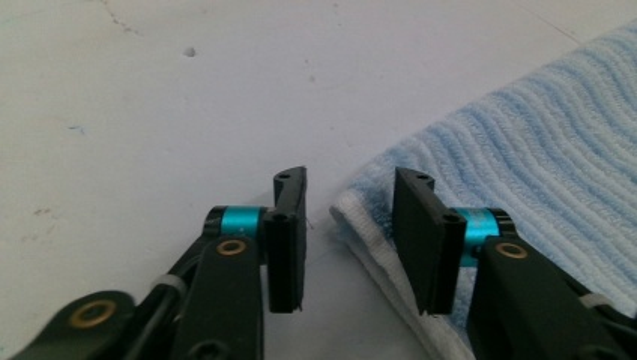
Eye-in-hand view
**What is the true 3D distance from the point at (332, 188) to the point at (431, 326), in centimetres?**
My estimate is 5.7 centimetres.

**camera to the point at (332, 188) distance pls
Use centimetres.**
The camera is 12.1 centimetres from the point at (332, 188).

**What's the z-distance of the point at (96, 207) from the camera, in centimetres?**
Approximately 10.9 centimetres.

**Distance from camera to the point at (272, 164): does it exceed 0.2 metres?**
Nope.

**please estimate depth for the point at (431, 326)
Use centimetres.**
Depth: 8.1 centimetres.

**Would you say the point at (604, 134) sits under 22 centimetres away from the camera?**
Yep.

